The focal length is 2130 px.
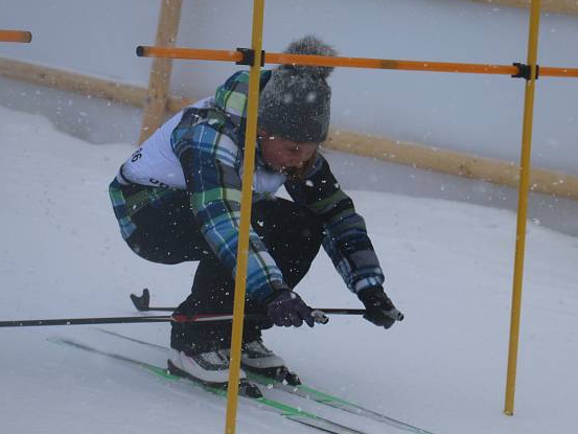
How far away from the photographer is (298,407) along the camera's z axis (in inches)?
240

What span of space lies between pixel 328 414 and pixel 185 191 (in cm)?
92

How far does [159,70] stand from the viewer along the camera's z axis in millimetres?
13732

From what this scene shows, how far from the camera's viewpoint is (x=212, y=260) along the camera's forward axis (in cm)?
630

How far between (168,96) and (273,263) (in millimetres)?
8322

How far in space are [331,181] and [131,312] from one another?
1658 mm

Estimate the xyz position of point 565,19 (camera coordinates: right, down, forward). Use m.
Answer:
(1.48, -1.06, 11.39)

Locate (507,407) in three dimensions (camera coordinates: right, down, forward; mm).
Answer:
(659, 574, 6414)

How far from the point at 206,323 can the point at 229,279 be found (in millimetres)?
163

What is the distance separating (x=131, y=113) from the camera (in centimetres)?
1446

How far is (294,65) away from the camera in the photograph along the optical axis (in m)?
5.91

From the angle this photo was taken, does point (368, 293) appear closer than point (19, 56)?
Yes

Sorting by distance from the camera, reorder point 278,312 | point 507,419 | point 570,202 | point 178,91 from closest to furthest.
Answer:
point 278,312, point 507,419, point 570,202, point 178,91

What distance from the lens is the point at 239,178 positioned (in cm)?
577

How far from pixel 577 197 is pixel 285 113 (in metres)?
5.62

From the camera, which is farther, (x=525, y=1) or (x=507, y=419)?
(x=525, y=1)

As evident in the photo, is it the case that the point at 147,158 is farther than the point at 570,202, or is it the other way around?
the point at 570,202

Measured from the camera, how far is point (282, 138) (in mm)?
5856

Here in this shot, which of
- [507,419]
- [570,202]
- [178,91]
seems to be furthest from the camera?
[178,91]

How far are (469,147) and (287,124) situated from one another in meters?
6.39

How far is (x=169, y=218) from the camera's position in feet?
21.5

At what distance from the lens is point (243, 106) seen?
5.88 metres

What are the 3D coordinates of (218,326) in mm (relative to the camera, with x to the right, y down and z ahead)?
(-210, 329, 6383)
